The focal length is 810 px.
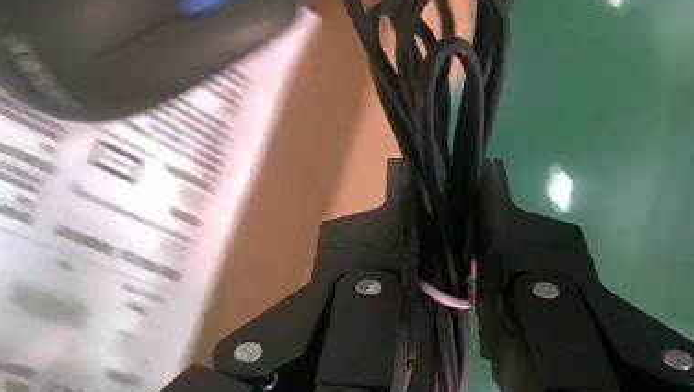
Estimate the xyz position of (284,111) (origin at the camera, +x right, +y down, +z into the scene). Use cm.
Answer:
(-2.6, -3.7, 34.8)

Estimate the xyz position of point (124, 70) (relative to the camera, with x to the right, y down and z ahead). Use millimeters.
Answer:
(-75, -43, 277)

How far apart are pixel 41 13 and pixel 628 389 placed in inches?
8.76

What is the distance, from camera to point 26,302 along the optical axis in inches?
10.91

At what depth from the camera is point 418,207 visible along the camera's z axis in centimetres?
13.9

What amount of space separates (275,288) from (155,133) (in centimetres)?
7.6

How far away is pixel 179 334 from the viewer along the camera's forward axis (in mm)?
319

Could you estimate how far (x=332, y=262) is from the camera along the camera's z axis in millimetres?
121

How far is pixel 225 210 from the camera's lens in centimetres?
33.1

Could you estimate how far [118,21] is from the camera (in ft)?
0.885

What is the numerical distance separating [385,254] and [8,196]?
18.9cm

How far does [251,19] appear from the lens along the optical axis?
30.3 centimetres

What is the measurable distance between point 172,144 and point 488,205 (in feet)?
0.652

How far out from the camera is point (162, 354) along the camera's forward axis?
31.4 cm

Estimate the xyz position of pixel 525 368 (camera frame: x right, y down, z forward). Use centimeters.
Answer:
(2.3, 2.2, 10.2)

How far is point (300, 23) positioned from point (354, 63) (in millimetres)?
30

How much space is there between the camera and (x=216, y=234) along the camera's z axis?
328 millimetres

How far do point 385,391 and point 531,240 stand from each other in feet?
0.137
